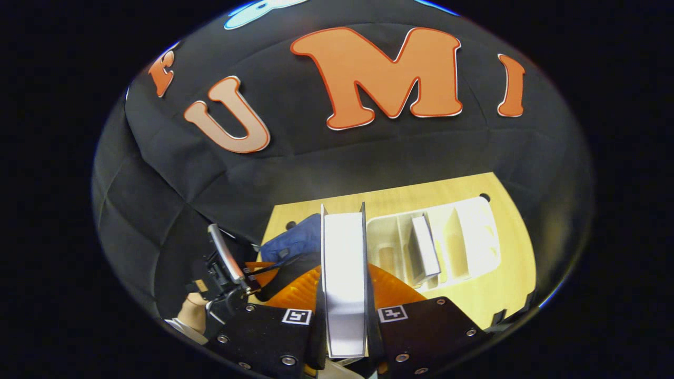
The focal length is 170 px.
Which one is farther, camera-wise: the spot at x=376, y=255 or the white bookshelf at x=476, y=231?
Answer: the spot at x=376, y=255
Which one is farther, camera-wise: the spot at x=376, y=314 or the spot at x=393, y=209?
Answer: the spot at x=393, y=209
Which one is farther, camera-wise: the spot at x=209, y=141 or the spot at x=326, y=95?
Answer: the spot at x=209, y=141
